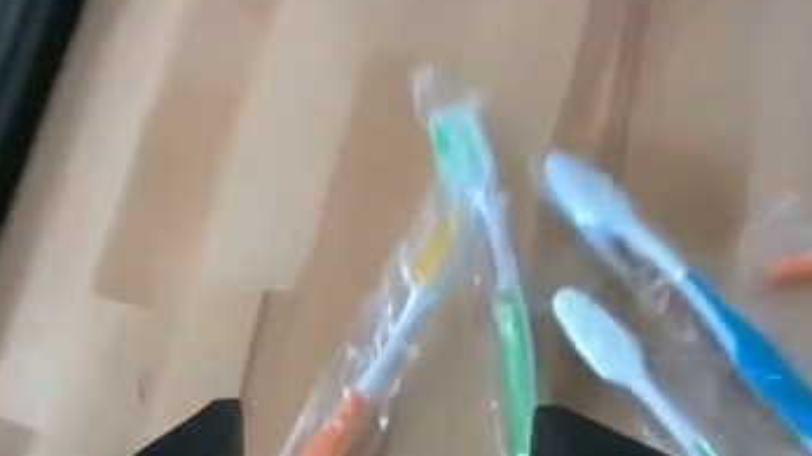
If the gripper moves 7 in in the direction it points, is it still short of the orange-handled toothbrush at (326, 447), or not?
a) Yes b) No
b)
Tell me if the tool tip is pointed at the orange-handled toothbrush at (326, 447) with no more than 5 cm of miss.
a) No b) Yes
a)
